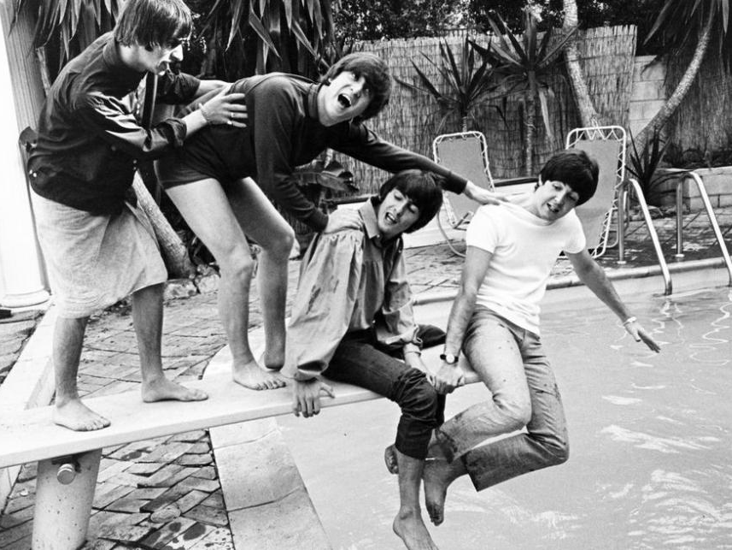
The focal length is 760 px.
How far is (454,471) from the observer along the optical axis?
8.37 ft

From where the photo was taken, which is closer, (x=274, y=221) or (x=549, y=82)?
(x=274, y=221)

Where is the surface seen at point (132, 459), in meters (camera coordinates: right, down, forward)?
(-0.96, 0.76, 3.12)

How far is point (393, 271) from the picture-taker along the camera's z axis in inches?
105

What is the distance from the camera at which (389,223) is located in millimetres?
2500

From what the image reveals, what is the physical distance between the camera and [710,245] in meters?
6.46

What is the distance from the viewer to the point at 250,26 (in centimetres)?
668

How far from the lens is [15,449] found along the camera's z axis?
228 cm

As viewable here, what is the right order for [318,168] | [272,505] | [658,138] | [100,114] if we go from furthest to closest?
[658,138] → [318,168] → [272,505] → [100,114]

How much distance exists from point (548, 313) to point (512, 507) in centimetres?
238

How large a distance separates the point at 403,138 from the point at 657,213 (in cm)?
293

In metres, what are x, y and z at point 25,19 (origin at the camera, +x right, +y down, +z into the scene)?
(-2.67, -2.00, 5.91)

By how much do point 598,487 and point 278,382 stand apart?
139cm

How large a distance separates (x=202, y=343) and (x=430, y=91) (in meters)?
4.91

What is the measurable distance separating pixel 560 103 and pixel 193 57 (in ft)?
14.2

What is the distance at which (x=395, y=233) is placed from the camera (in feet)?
8.31

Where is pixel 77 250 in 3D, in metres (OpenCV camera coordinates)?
(-0.96, -0.08, 2.50)

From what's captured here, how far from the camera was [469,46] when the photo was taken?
9.08 metres

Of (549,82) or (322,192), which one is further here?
(549,82)

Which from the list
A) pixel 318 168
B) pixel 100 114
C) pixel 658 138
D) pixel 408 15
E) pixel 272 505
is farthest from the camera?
pixel 408 15

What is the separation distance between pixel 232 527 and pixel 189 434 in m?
0.88

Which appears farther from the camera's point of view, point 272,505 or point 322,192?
point 322,192

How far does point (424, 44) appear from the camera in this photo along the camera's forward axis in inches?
342
